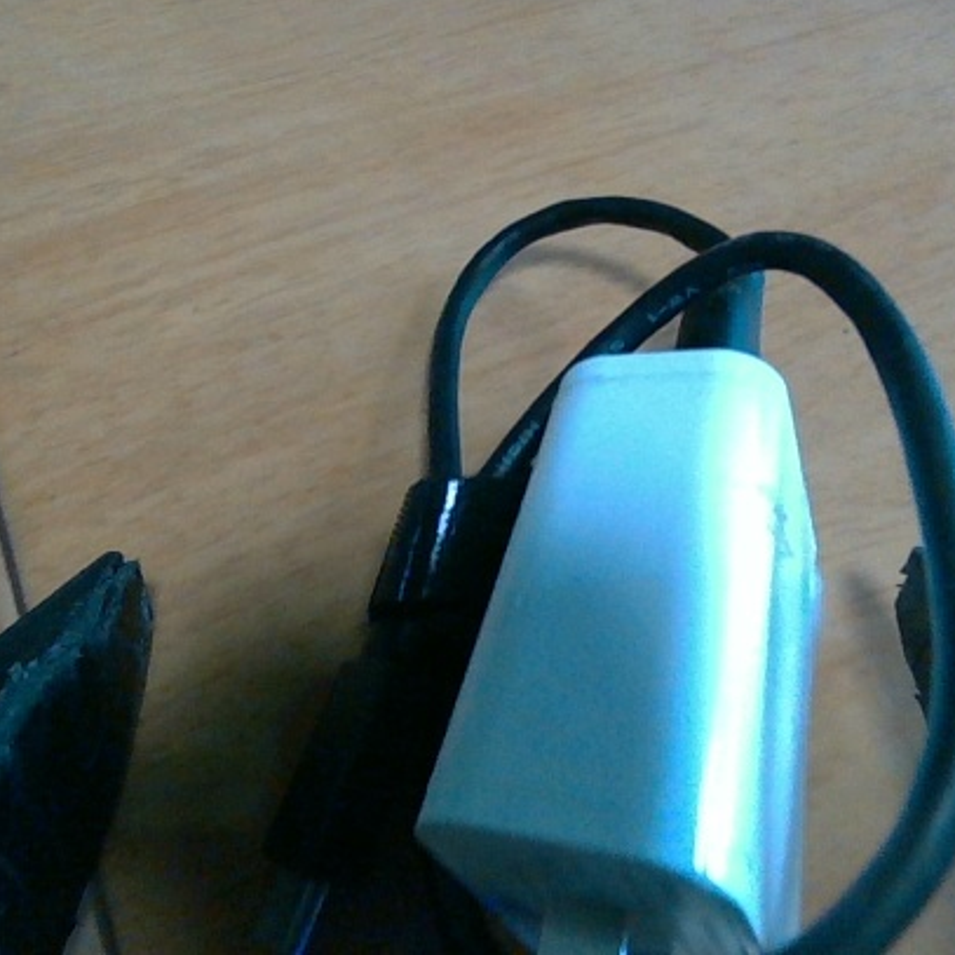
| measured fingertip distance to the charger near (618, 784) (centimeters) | 3 |
